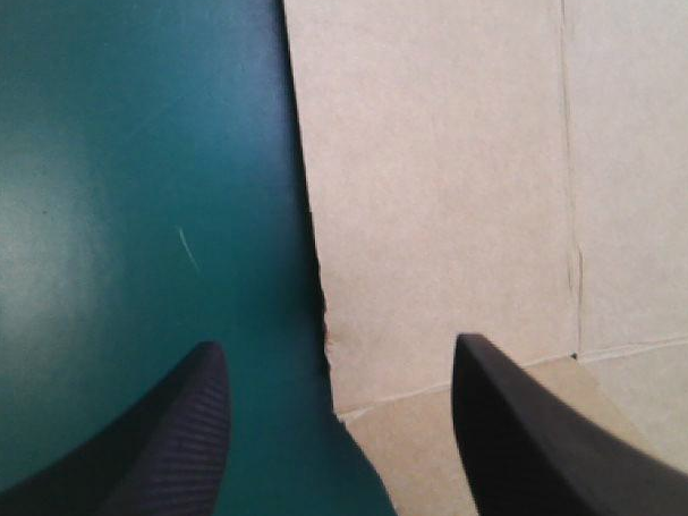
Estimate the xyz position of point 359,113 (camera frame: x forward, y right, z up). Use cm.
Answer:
(19.0, 0.5, 5.0)

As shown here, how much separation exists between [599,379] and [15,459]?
211 millimetres

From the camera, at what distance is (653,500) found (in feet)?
0.21

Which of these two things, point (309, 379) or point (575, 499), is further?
point (309, 379)

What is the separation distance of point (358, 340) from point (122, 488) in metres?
0.14

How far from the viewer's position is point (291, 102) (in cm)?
18.8

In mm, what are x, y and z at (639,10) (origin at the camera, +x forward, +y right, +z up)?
(197, 104, 87)

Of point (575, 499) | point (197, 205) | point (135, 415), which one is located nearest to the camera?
point (575, 499)

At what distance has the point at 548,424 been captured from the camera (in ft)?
0.27

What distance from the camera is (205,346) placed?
4.50 inches

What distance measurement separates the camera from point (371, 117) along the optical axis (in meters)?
0.19

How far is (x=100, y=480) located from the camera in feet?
0.23

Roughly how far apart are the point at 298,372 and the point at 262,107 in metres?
0.09

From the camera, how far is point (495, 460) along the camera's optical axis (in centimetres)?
9.5

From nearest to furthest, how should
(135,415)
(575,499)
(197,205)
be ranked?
(575,499) < (135,415) < (197,205)

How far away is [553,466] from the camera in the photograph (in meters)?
0.07

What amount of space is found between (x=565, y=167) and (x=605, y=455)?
5.84 inches

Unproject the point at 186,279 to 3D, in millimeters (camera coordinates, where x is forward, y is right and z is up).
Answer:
(192, -54, -7)

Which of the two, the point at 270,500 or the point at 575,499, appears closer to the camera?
the point at 575,499

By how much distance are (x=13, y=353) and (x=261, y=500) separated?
100 mm

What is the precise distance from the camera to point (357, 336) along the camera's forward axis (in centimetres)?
20.3

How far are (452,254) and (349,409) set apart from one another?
68 millimetres

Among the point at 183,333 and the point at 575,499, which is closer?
the point at 575,499
